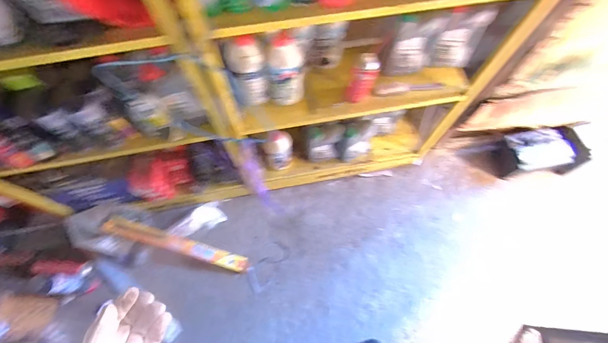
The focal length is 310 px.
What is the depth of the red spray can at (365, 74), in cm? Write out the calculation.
Opposite edges: (372, 52), (355, 102)
True span ≈ 15.6 cm
Apparent span = √((372 - 355)² + (102 - 52)²) = 53 px
Depth = focal length · true span / apparent span = 310 · 15.6 / 53 = 91.2 cm
